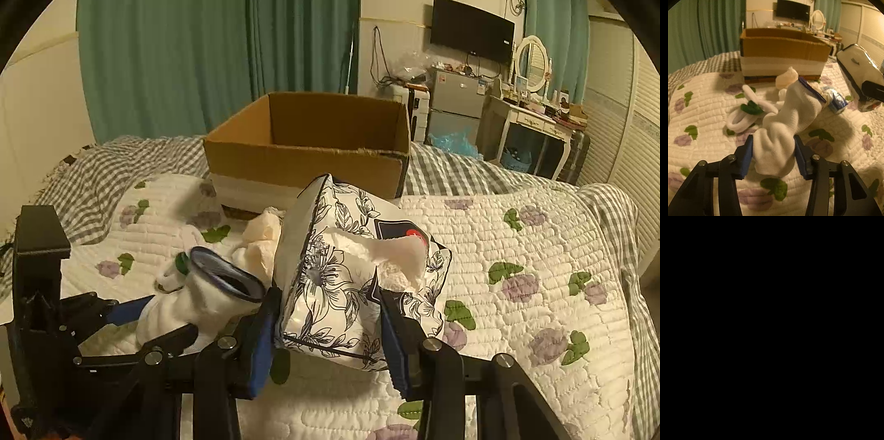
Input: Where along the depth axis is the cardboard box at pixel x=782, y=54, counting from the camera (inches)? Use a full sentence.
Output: From the lens, the cardboard box at pixel x=782, y=54 is about 7.4 inches away.
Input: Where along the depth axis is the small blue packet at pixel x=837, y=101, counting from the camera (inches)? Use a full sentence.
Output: From the lens, the small blue packet at pixel x=837, y=101 is about 8.1 inches away.
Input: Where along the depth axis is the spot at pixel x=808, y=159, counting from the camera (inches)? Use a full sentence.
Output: From the lens, the spot at pixel x=808, y=159 is about 2.9 inches away.
